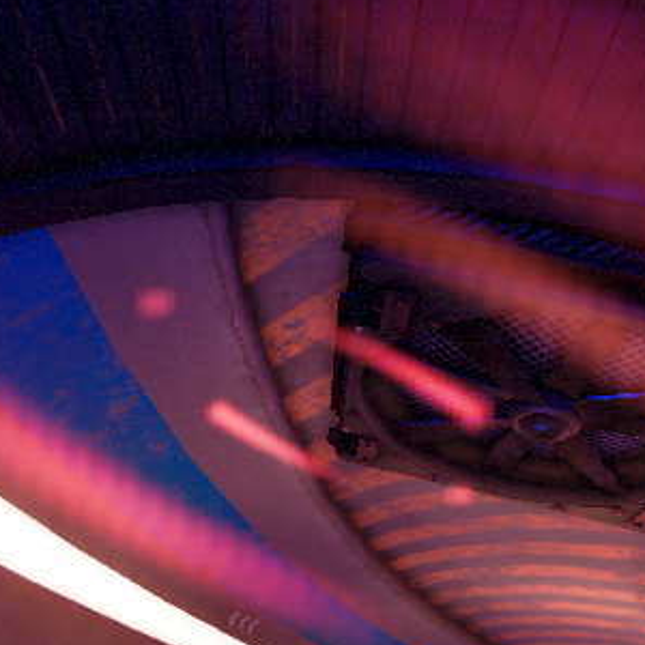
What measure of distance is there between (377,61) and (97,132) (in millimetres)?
2398

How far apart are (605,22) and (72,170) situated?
4405 mm

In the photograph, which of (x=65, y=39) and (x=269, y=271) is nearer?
(x=65, y=39)

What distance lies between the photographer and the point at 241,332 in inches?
365

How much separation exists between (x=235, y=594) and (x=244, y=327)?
9.41 meters

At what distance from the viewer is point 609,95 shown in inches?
226

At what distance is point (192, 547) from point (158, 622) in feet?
8.07

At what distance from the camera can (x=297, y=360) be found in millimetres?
10672

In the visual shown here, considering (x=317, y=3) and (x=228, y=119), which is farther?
(x=228, y=119)

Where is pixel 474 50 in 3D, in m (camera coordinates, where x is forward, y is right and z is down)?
(5.64, 1.17, -2.05)

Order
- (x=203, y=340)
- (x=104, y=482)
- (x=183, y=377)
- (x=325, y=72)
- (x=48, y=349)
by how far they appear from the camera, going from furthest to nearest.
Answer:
1. (x=104, y=482)
2. (x=183, y=377)
3. (x=203, y=340)
4. (x=48, y=349)
5. (x=325, y=72)

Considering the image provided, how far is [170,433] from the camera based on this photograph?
1095cm

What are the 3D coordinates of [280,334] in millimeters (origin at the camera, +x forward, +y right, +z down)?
(10084, -609, 229)

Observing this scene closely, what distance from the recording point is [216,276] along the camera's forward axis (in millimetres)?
8149

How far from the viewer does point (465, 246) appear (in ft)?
22.9

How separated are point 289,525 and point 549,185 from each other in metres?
10.6

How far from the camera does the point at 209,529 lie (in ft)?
45.9

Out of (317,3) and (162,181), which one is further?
(162,181)

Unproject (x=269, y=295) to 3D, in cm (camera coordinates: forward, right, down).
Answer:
(935, -70, -30)

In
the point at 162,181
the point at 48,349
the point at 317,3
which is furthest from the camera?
the point at 48,349

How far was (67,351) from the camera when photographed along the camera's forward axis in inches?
342

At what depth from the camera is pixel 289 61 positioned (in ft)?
19.0

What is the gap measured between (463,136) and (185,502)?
29.8ft
